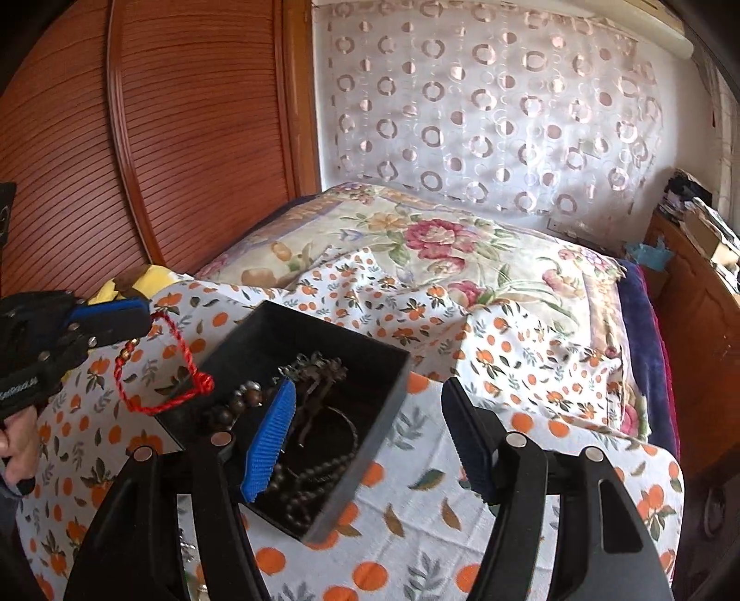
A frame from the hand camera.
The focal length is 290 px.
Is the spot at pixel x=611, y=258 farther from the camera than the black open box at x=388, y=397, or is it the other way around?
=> The spot at pixel x=611, y=258
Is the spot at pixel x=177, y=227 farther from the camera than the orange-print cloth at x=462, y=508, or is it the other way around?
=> The spot at pixel x=177, y=227
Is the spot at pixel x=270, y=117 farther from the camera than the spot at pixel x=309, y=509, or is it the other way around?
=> The spot at pixel x=270, y=117
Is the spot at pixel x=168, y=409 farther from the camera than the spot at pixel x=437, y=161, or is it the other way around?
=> The spot at pixel x=437, y=161
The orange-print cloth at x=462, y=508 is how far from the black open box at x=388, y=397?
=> 9.5 cm
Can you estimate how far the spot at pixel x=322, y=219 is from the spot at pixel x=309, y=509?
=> 99.8 cm
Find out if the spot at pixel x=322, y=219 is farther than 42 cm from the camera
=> Yes
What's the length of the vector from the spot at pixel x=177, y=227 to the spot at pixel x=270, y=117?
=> 58.6 cm
